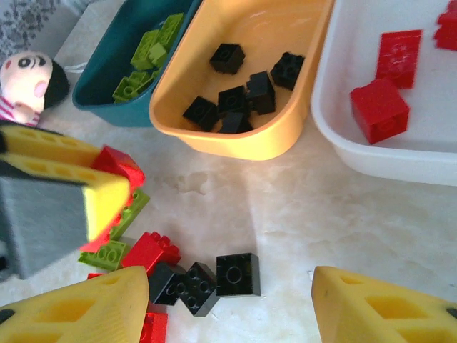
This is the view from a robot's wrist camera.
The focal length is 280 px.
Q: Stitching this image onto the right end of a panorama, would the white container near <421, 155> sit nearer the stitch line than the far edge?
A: no
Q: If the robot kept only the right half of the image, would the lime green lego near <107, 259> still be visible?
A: no
